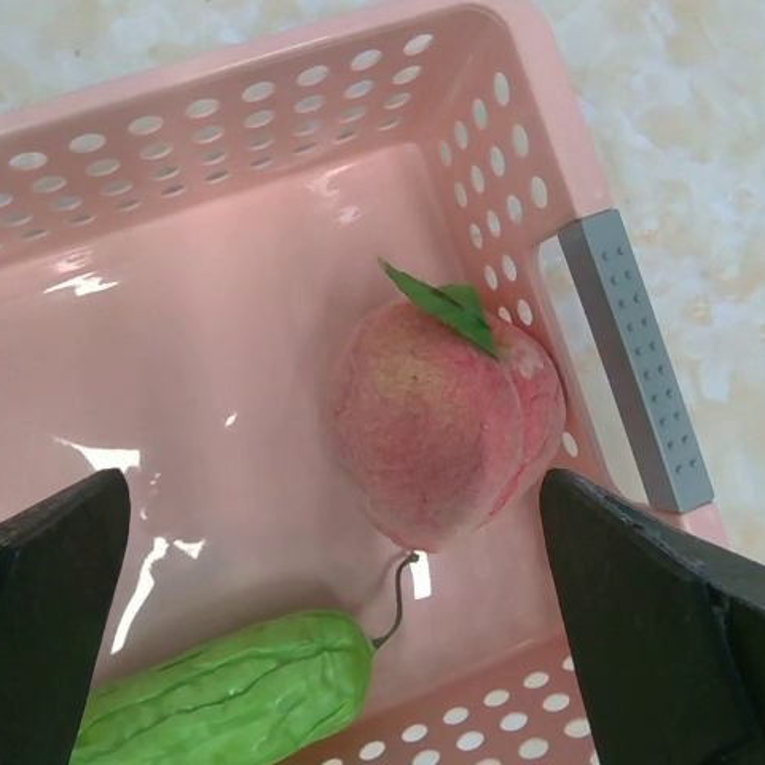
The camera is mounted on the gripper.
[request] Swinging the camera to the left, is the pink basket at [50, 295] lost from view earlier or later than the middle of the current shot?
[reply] Later.
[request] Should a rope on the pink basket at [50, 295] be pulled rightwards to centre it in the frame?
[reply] Yes.
